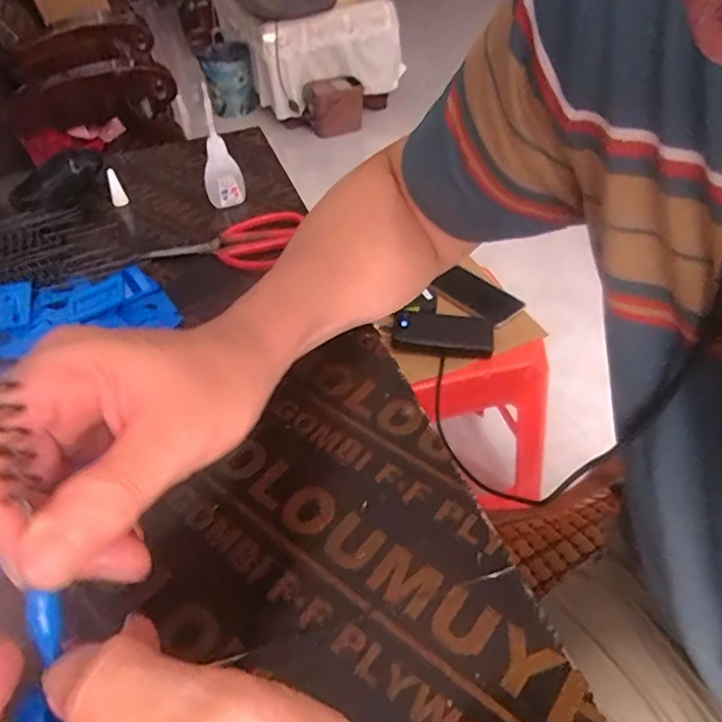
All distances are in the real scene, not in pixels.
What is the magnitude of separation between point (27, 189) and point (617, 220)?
1.825 ft

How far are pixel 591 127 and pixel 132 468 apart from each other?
0.837 feet

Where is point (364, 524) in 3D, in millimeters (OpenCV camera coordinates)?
(2, 86, 292)

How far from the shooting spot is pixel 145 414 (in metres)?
0.211

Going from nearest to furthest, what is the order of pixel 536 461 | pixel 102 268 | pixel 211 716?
pixel 211 716, pixel 102 268, pixel 536 461

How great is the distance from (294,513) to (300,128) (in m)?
2.716

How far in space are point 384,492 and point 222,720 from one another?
181 mm

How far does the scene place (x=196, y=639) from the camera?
0.837ft

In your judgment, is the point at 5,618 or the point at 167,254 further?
the point at 167,254

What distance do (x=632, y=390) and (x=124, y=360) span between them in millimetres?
282

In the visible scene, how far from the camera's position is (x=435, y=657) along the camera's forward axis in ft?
0.803

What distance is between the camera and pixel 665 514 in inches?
13.60

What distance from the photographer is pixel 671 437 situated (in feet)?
1.056

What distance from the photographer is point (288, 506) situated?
0.992 feet

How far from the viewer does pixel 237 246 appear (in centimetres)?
48.6

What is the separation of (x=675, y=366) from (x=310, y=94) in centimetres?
262.6

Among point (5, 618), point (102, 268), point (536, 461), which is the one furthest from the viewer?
point (536, 461)

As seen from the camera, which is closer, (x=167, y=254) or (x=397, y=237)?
(x=397, y=237)

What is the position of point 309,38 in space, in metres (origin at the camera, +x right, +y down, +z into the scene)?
(-0.231, -1.442, 2.485)

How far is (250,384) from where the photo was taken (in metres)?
0.249

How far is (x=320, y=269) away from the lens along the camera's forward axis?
340mm

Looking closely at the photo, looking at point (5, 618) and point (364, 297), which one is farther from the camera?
point (364, 297)

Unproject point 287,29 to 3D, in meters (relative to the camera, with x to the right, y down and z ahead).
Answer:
(-0.325, -1.468, 2.454)
